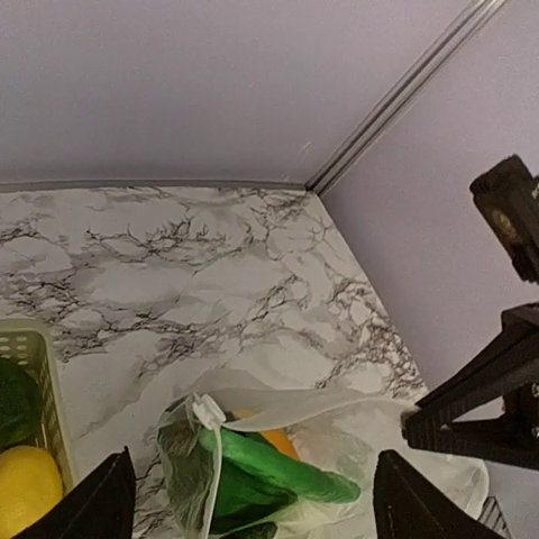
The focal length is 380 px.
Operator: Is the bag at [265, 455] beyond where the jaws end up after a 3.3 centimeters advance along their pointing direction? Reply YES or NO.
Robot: YES
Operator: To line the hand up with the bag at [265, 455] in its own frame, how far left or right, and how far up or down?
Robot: right by 0.8 centimeters / down by 8.8 centimeters
